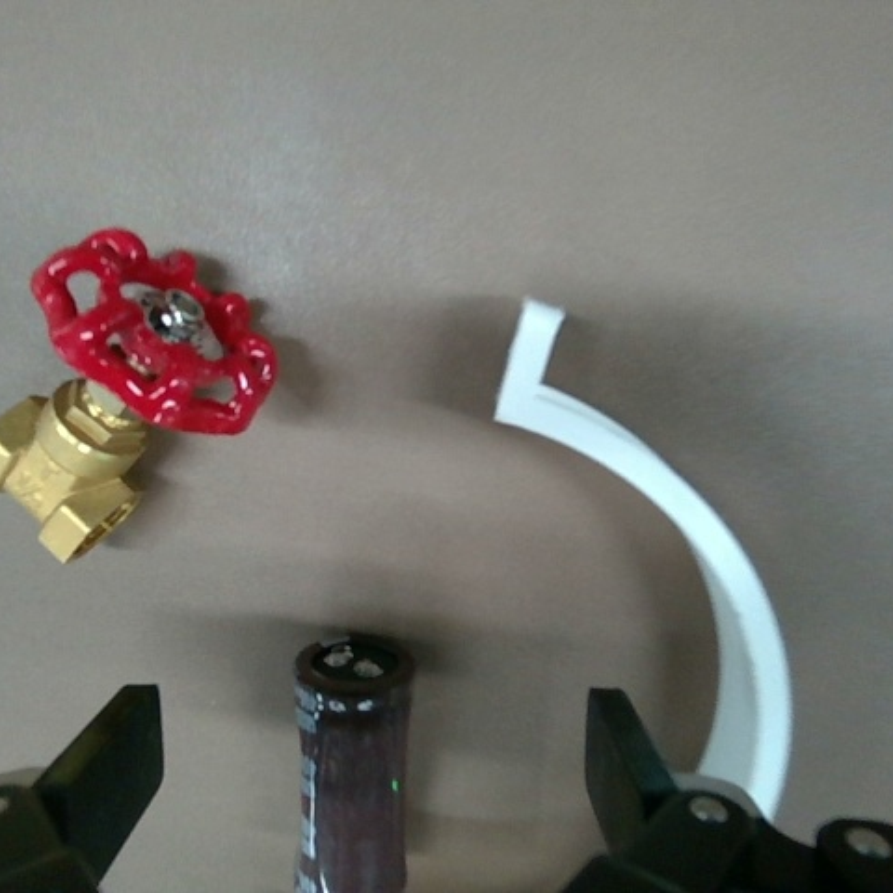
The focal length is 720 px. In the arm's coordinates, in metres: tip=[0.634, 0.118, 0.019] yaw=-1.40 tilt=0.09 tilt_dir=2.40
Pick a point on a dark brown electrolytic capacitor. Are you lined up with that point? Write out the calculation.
Dark brown electrolytic capacitor: at (354, 763)
Spot straight below the gripper: (375, 720)
Gap right in the image ≈ -0.005 m
Gap up in the image ≈ -0.012 m
Image right, in the arm's axes = (cos(yaw), sin(yaw)) = (cos(-1.40), sin(-1.40)) = (0.170, -0.985)
Image up, in the arm's axes = (-sin(yaw), cos(yaw)) = (0.985, 0.170)
Move = gap right × image right + gap up × image up = -0.005 × (0.170, -0.985) + (-0.012) × (0.985, 0.170) = (-0.013, 0.003) m
New position = tip + move = (0.634, 0.118) + (-0.013, 0.003) = (0.621, 0.121) m
Length of the move = √((-0.013)² + 0.003²) = 0.013 m
Lined up (within 0.02 m)? 0.013 < 0.02, so yes
